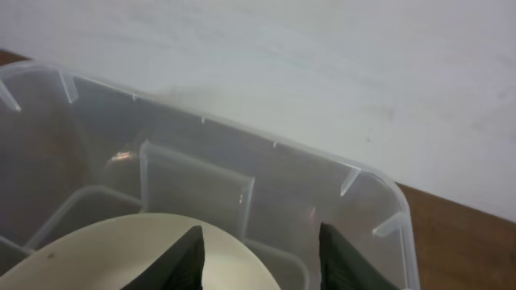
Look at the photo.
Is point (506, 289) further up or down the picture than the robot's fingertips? down
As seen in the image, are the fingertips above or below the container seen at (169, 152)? below
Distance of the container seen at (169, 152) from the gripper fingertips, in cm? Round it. 13 cm
